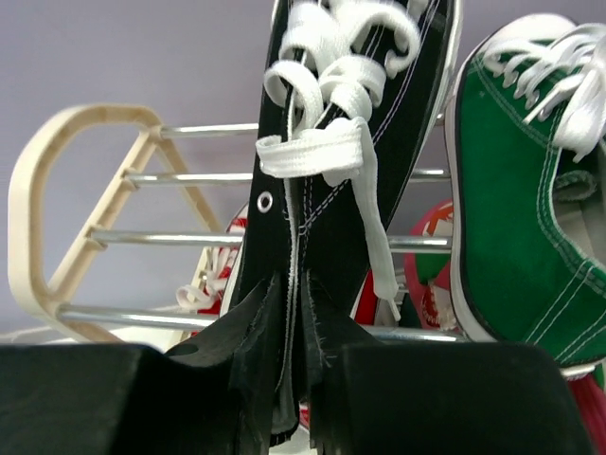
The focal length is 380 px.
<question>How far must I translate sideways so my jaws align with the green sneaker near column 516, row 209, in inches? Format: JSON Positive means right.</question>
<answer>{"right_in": 3.9}</answer>
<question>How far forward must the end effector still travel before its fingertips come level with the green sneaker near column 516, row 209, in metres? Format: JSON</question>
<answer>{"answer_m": 0.031}</answer>
